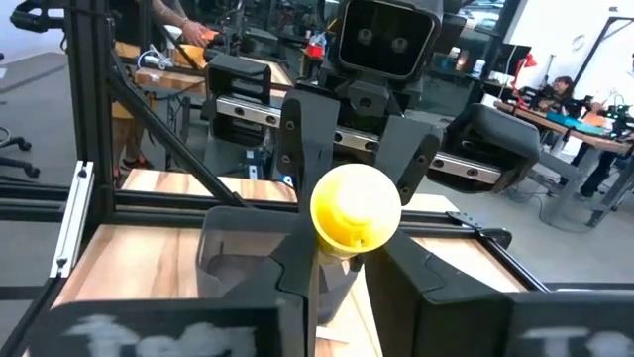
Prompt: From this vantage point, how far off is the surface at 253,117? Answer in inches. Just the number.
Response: 7.5

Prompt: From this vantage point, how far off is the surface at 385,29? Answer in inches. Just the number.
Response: 6.3

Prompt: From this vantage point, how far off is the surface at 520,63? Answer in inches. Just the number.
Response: 140.5

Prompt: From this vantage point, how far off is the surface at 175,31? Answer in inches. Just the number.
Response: 59.6

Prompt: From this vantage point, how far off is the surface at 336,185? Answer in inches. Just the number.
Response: 3.0

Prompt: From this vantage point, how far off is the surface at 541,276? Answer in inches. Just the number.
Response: 85.4

